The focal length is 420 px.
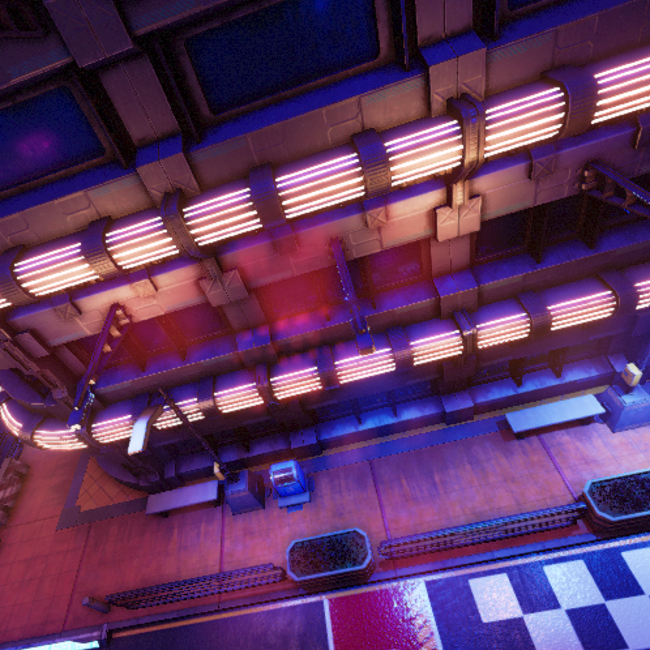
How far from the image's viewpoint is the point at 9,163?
24.5 ft

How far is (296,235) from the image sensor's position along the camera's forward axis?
850cm

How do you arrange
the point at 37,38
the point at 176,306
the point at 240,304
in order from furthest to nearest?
the point at 240,304 → the point at 176,306 → the point at 37,38

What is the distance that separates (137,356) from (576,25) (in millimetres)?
10891

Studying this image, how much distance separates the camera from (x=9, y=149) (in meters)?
7.34

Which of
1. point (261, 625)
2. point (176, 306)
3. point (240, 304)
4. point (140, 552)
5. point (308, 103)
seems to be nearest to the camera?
point (308, 103)

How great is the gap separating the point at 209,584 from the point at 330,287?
859cm

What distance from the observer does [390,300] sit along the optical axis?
1031 cm

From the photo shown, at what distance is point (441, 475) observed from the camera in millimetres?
12420

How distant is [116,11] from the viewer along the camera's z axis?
577 centimetres

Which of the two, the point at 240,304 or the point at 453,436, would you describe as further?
the point at 453,436

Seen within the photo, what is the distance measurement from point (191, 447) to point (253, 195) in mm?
10096

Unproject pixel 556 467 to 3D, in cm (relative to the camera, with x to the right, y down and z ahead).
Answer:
(641, 403, 1192)

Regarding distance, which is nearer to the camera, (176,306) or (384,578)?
(176,306)

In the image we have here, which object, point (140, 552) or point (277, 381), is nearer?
point (277, 381)

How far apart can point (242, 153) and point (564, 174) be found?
6.12 m

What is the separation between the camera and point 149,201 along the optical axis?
7.62m

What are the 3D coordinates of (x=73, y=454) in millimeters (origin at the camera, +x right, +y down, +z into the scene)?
(-10381, 5363, 16177)

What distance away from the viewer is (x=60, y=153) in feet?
24.7

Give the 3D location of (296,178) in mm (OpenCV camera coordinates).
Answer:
(-496, -2397, 7040)

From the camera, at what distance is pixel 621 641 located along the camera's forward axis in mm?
9130

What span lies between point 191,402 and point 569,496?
10.3 meters

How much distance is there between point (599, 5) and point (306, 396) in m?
9.64
